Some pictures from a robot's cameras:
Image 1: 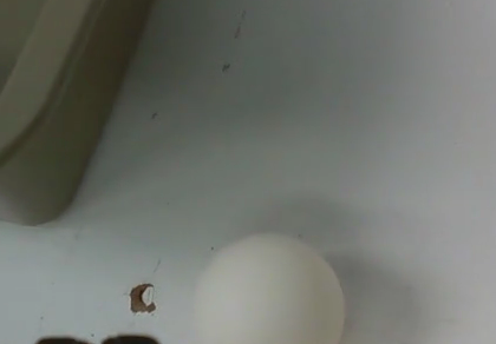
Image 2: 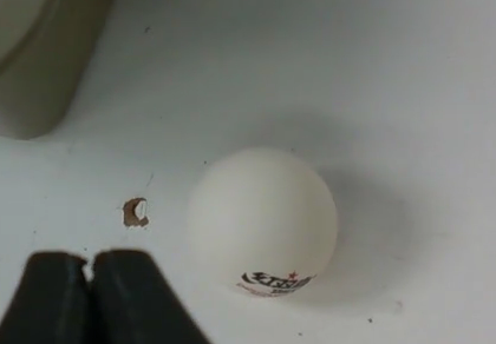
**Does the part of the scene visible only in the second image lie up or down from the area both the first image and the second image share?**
Down

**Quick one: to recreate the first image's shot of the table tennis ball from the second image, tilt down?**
No

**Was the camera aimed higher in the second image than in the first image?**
No

